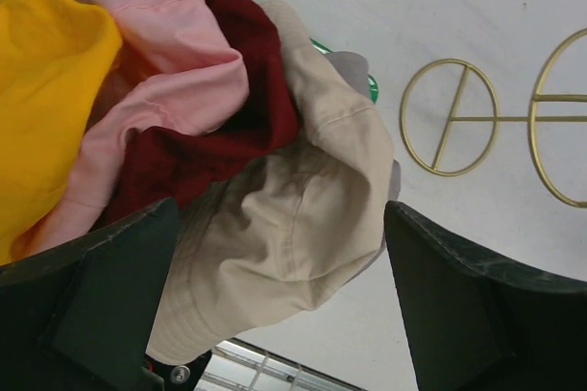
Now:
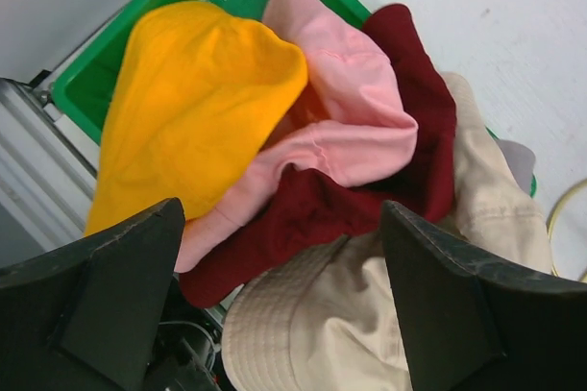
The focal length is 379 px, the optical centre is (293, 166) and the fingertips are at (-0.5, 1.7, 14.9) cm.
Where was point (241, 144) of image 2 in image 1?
[62, 123]
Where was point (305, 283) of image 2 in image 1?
[195, 241]
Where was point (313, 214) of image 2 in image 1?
[175, 172]
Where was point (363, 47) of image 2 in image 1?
out of view
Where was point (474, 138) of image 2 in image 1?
[302, 56]
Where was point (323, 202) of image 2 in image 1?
[178, 157]
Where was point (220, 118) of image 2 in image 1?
[29, 103]
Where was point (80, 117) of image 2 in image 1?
out of view
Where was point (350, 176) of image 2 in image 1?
[196, 123]
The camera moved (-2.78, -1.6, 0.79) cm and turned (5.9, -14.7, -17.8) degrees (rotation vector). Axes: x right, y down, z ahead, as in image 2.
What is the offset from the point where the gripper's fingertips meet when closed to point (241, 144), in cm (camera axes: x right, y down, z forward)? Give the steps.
Same point in image 1: (62, 123)
Lens distortion: small
Corrected for the turn = (62, 123) rotated by (-5.9, 14.7, 17.8) degrees = (195, 118)
Disparity in x = 195 - 241 = -46 px
Pixels from centre = 195 - 293 = -98 px
Depth = (focal length × move right - pixels from centre × move ahead) / disparity = (379 × (-2.78) - (-98) × 0.79) / (-46) = (-1053.62 - (-77.42)) / (-46) = -976.2 / (-46) = 21.2 cm
Right of the camera = (x - centre x) × depth / focal length = (241 - 293) × 21.2 / 379 = -2.9 cm
Down from the camera = (y - centre y) × depth / focal length = (144 - 166) × 21.2 / 379 = -1.2 cm
From the fingertips = (right, down, depth) - fingertips = (-2.9, -1.2, 21.2) - (-0.5, 1.7, 14.9) = (-2.4, -2.9, 6.3) cm
Between the fingers? no
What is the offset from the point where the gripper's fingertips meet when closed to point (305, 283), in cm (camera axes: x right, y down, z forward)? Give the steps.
Same point in image 1: (195, 241)
Lens distortion: small
Corrected for the turn = (195, 241) rotated by (-5.9, 14.7, 17.8) degrees = (268, 260)
Disparity in x = 268 - 305 = -37 px
Pixels from centre = 268 - 293 = -25 px
Depth = (focal length × move right - pixels from centre × move ahead) / disparity = (379 × (-2.78) - (-25) × 0.79) / (-37) = (-1053.62 - (-19.75)) / (-37) = -1033.87 / (-37) = 27.9 cm
Right of the camera = (x - centre x) × depth / focal length = (305 - 293) × 27.9 / 379 = 0.9 cm
Down from the camera = (y - centre y) × depth / focal length = (283 - 166) × 27.9 / 379 = 8.6 cm
From the fingertips = (right, down, depth) - fingertips = (0.9, 8.6, 27.9) - (-0.5, 1.7, 14.9) = (1.4, 6.9, 13.0) cm
Between the fingers? no
